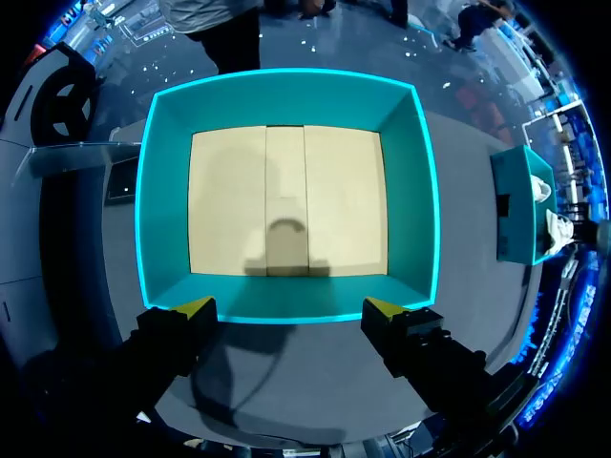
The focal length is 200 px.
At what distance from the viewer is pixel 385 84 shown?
0.203 metres

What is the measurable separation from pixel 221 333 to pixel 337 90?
454mm

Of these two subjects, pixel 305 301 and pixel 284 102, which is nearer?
pixel 305 301

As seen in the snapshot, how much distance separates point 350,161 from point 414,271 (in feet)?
0.685

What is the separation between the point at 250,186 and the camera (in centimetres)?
32.5

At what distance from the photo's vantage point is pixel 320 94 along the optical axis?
240 mm

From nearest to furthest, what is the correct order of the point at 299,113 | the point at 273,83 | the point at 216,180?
the point at 273,83, the point at 299,113, the point at 216,180

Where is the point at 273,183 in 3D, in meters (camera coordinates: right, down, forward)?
(-0.041, -0.074, 0.327)

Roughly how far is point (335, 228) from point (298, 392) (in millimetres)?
371

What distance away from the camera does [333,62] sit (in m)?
0.331

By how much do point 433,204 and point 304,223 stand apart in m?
0.201

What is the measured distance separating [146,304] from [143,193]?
142 mm

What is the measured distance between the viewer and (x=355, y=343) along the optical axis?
1.125ft

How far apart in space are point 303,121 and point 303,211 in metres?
0.155

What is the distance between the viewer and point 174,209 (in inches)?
10.92

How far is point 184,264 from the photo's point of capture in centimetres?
30.7

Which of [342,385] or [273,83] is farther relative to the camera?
[342,385]

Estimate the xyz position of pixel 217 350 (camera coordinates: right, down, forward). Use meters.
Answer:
(-0.166, 0.249, 0.333)

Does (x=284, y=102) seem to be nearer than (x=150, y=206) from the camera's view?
No

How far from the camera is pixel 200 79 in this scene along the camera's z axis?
0.189m

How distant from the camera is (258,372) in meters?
0.337

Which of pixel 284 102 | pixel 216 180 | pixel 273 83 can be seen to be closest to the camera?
pixel 273 83

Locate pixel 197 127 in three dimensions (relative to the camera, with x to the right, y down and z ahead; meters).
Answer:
(-0.182, -0.182, 0.298)
